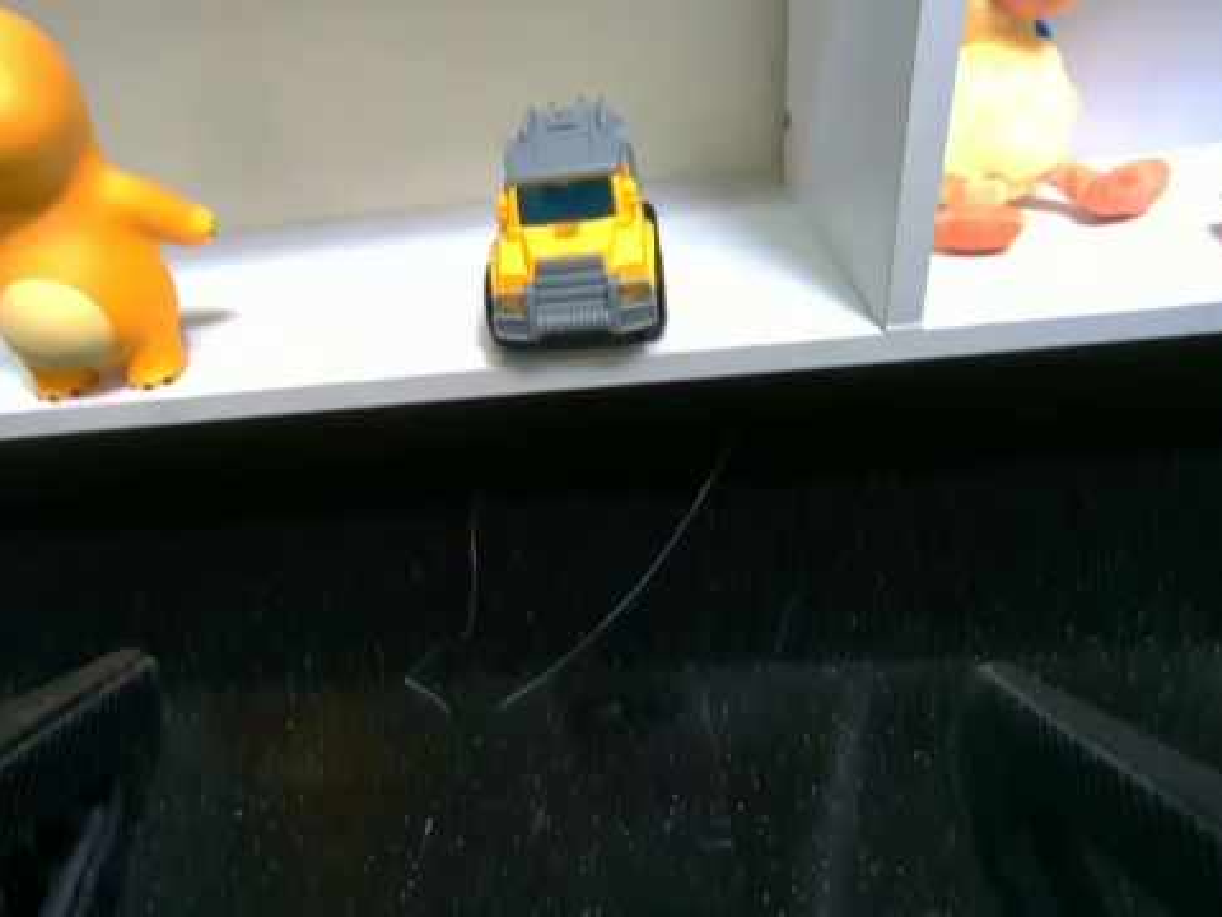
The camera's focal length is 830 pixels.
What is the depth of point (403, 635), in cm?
32.7
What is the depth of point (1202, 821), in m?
0.062
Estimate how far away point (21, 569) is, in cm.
40.1
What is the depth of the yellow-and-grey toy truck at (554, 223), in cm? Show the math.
Actual size ≈ 5.5 cm
Opposite edges: (498, 226), (656, 219)
Apparent size = √((656 - 498)² + (226 - 219)²) = 158 px
Distance = focal length · actual size / apparent size = 830 · 5.5 / 158 = 28.9 cm
